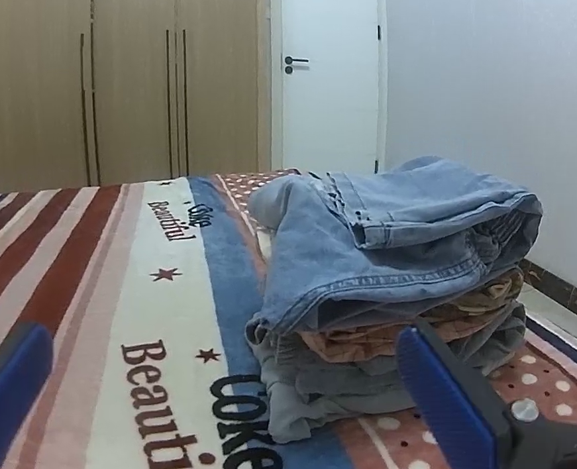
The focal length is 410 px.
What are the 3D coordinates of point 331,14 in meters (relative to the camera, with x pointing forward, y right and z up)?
(2.465, 0.338, 1.478)

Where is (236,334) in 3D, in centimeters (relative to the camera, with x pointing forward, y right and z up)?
(48.1, -6.1, -12.1)

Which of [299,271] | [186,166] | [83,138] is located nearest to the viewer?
[299,271]

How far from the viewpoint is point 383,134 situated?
2.876 meters

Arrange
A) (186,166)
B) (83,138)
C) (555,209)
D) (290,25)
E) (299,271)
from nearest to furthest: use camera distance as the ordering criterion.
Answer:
(299,271), (555,209), (83,138), (186,166), (290,25)

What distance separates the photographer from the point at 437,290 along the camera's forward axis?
293mm

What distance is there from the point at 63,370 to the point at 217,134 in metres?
1.729

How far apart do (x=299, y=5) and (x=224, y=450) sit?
8.767ft

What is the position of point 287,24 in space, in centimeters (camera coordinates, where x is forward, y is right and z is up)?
(240.0, 2.8, 136.2)

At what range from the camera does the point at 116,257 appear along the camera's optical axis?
26.61 inches

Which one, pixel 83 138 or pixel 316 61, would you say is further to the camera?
pixel 316 61

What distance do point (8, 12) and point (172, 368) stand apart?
1968 millimetres

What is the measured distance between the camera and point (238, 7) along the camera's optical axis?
1.780 metres

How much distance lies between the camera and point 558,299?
1.545 metres

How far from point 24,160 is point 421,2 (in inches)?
97.67

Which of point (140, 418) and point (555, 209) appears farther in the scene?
point (555, 209)

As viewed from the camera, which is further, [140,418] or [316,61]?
[316,61]

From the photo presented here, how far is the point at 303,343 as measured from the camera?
33.9 centimetres

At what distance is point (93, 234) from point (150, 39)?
52.34 inches

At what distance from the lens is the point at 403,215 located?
0.311 meters

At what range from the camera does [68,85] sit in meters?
1.633

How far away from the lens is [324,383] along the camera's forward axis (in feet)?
1.083

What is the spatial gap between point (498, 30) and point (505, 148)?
59.0 centimetres
